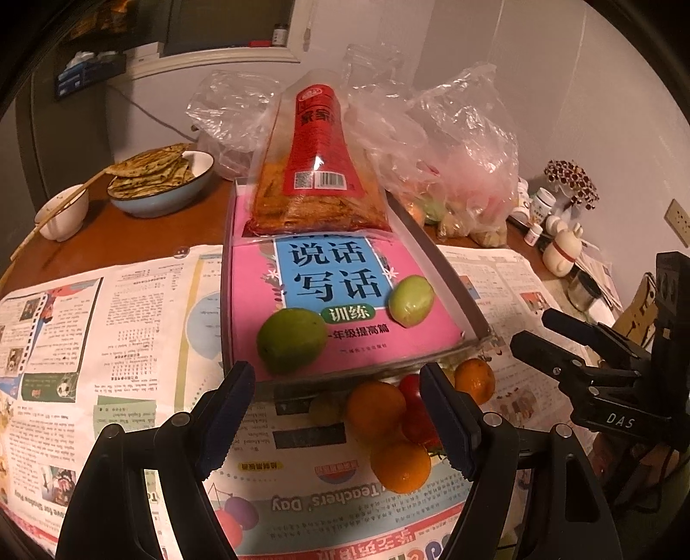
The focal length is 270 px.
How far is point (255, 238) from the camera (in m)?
0.282
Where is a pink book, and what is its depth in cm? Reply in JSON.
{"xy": [345, 297], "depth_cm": 25.4}
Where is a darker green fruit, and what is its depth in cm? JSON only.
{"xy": [291, 340], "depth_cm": 17.1}
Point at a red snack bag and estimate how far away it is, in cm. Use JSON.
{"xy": [319, 172], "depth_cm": 27.5}
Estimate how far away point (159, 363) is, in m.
0.178
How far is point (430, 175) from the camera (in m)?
0.325
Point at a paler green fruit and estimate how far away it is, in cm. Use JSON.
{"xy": [411, 300], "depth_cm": 22.2}
